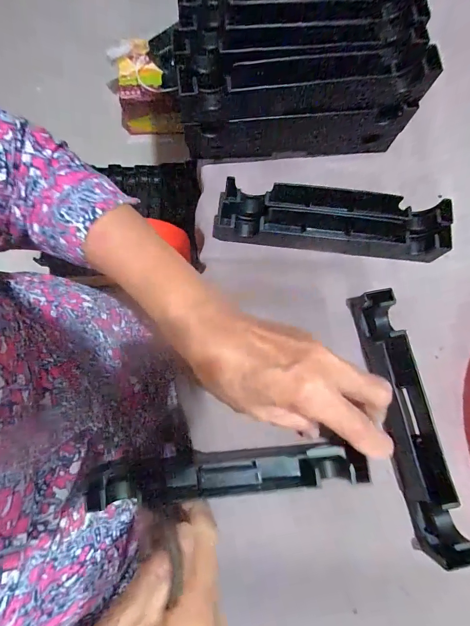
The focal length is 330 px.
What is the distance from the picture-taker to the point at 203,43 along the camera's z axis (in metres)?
0.727

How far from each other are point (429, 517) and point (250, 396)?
16.9 centimetres

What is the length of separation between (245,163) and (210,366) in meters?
0.219

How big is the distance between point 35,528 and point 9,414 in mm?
75

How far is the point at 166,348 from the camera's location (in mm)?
335

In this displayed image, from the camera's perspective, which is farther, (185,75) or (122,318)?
(185,75)

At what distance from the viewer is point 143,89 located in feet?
2.835

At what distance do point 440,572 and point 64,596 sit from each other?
0.900ft

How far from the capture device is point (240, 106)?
0.896 m

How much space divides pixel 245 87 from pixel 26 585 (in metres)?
0.991

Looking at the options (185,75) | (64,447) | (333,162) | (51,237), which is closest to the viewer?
(64,447)

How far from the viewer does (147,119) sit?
93.6 centimetres

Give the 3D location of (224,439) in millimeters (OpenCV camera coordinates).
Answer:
(-8, 104, 269)

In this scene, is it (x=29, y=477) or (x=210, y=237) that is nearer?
(x=29, y=477)

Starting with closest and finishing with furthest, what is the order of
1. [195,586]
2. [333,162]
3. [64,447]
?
[195,586], [64,447], [333,162]

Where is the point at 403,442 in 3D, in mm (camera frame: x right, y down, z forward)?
(133, 103, 259)

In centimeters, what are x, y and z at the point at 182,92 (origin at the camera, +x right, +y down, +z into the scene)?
(-13.8, -57.8, 85.7)

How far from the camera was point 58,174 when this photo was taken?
0.799ft

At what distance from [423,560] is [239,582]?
0.139 metres

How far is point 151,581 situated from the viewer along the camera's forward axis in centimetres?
17.6

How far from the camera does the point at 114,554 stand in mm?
269

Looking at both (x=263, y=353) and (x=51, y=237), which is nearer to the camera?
(x=263, y=353)

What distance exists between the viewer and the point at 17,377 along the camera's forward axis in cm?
19.8
